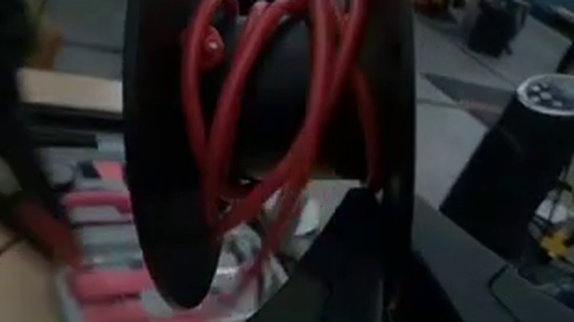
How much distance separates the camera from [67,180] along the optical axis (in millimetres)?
575

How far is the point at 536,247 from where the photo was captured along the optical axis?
7.629 feet

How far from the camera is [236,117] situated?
0.379ft

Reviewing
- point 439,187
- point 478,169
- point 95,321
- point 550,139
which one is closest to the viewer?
point 95,321

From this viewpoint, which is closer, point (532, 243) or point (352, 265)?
point (352, 265)

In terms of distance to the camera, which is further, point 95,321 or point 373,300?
point 95,321

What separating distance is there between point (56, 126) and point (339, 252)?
2.040 feet

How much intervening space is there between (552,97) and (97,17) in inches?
104.93

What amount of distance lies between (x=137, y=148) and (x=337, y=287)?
0.159 ft

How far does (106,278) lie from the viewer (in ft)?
1.615

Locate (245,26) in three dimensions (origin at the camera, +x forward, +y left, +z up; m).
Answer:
(0.117, 0.008, 0.026)

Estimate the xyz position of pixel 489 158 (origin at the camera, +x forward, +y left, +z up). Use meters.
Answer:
(0.938, -0.322, 0.005)

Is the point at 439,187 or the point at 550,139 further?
the point at 439,187

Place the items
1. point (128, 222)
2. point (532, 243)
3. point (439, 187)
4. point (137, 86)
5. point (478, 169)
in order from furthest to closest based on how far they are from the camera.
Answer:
point (439, 187) → point (532, 243) → point (478, 169) → point (128, 222) → point (137, 86)

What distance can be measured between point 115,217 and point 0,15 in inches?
16.09

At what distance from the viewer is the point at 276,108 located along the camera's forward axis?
117mm

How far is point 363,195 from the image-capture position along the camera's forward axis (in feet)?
0.322

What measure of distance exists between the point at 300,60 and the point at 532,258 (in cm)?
247.0

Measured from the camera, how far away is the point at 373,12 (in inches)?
4.30

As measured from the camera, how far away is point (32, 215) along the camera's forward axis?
0.178m

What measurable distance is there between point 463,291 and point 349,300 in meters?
0.013

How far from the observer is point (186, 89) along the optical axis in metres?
0.113

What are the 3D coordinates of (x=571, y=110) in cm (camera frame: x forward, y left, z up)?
(86.4, -42.3, 7.5)
